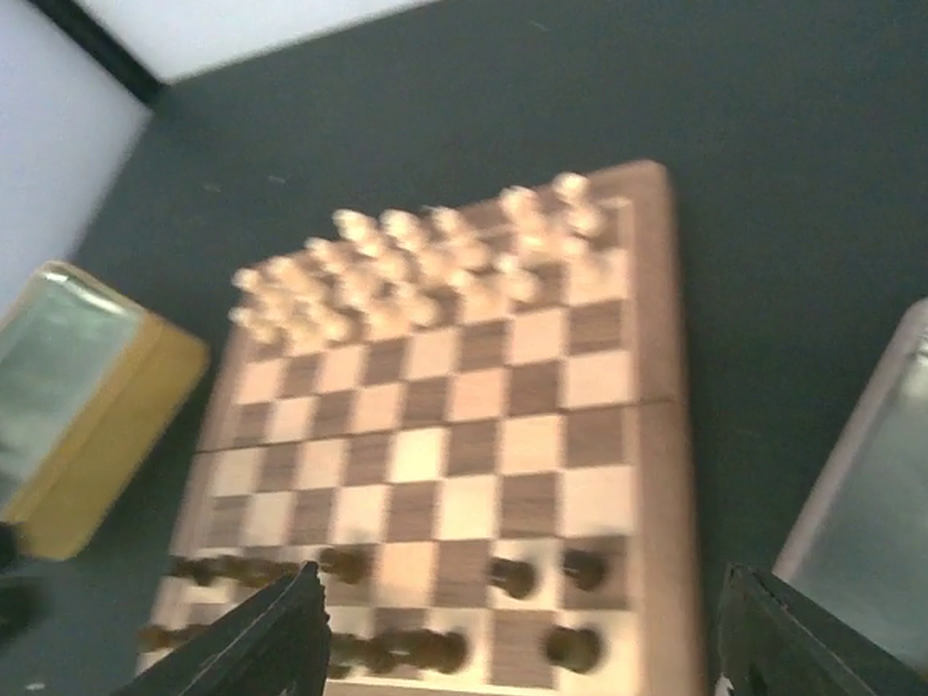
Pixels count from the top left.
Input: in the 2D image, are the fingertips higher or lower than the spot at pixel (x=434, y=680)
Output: higher
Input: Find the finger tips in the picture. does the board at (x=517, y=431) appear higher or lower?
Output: higher
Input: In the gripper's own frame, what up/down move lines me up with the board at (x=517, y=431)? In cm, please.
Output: 7.8 down
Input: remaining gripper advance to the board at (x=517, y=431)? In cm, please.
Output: 18.7
